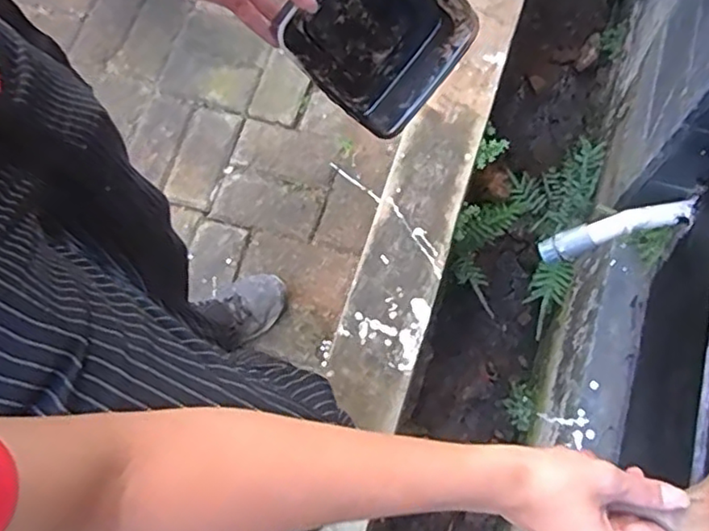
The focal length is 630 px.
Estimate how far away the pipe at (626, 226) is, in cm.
92.1
